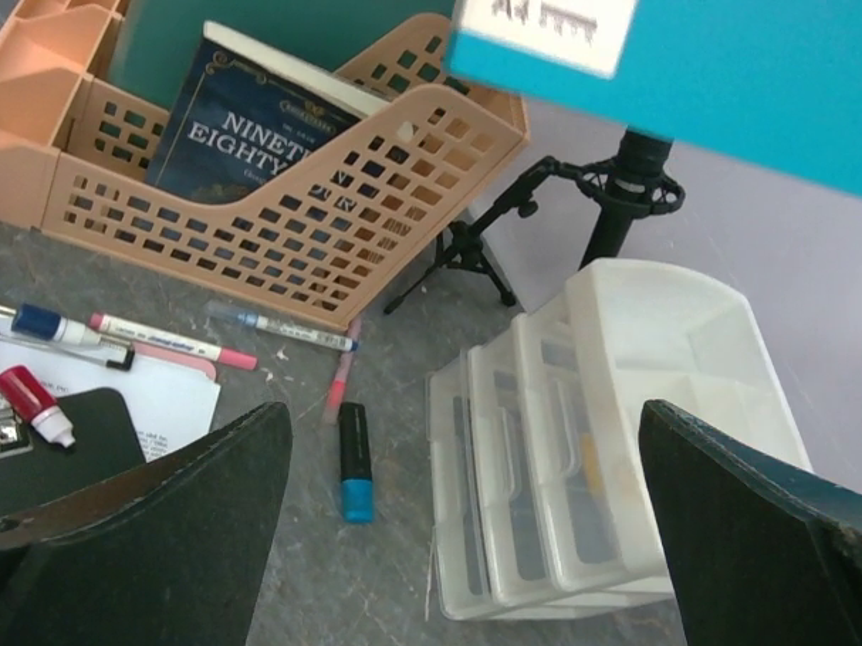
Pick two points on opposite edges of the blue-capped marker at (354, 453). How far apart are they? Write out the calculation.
Physical span ≈ 10.5 cm
Edge pixels: (353, 402), (357, 522)
Span in pixels = √((357 - 353)² + (522 - 402)²) = 120 px
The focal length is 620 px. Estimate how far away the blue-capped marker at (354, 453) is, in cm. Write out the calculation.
Depth = focal length × physical span / span in pixels = 620 × 10.5 / 120 = 54.2 cm
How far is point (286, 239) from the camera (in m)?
0.48
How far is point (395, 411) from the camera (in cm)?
58.7
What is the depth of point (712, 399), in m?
0.46
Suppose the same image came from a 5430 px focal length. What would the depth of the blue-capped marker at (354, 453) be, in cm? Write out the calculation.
Depth = focal length × physical span / span in pixels = 5430 × 10.5 / 120 = 475.1 cm
